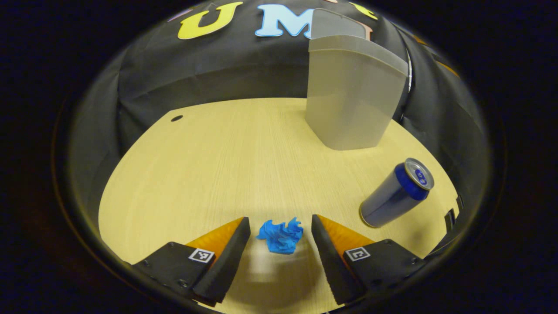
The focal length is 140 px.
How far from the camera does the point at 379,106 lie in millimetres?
216

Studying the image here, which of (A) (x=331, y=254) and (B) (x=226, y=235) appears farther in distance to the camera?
(B) (x=226, y=235)

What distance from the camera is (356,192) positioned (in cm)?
21.4

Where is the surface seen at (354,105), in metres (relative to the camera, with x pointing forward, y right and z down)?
(0.212, 0.142, -0.118)

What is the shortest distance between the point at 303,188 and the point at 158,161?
35.4 cm

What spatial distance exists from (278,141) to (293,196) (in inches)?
6.18

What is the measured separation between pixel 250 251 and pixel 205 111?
556mm

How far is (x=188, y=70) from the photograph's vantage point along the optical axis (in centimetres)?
41.7

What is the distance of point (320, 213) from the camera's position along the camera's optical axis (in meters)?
0.188

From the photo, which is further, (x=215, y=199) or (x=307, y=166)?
(x=307, y=166)

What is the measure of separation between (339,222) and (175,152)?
397mm

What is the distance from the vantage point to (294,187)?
0.739ft

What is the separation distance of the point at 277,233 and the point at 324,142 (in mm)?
248

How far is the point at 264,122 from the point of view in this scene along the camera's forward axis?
1.276 ft

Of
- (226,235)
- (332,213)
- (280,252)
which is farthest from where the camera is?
(332,213)

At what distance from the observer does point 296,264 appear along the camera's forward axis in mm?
130

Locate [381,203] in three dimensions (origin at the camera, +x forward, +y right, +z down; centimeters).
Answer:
(13.8, 13.5, 6.2)

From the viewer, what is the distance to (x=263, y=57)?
0.450 metres

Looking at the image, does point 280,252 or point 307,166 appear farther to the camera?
point 307,166

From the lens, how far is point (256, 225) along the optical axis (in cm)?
17.4

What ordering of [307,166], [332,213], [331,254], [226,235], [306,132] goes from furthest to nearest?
[306,132] → [307,166] → [332,213] → [226,235] → [331,254]

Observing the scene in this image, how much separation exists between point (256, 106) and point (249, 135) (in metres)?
0.231

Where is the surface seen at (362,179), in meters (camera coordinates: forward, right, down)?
(0.237, 0.166, 0.040)
